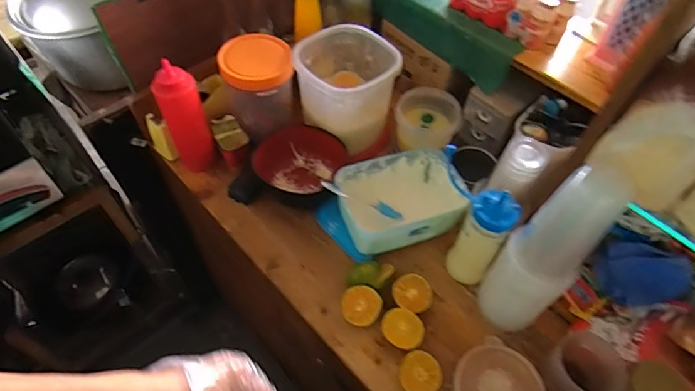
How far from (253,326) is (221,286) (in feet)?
0.50

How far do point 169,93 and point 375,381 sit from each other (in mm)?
538

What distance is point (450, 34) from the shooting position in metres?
0.78

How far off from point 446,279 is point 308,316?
23.1cm

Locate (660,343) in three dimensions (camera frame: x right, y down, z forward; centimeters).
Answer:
(42.1, 20.0, 59.8)

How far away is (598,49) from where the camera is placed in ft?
2.34

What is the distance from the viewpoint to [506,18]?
2.405 feet

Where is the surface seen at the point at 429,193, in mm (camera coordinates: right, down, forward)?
(157, -4, 844)

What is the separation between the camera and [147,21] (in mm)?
767

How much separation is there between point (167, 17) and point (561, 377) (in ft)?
2.69

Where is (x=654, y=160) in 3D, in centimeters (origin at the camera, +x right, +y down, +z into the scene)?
(30.7, -3.5, 44.5)

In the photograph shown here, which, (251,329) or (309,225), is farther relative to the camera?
(251,329)

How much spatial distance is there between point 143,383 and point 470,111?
0.65 metres

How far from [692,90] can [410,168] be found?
0.44 meters

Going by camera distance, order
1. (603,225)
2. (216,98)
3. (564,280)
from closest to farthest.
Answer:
(603,225)
(564,280)
(216,98)

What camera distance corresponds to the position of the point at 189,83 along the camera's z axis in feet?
2.33

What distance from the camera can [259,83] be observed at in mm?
758

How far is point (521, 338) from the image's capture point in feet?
2.20

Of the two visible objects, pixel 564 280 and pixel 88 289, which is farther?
pixel 88 289

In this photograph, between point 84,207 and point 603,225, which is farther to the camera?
point 84,207

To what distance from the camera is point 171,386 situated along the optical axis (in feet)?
1.34

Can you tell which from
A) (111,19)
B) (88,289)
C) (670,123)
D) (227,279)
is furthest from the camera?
(88,289)

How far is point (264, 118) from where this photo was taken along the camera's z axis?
882 millimetres
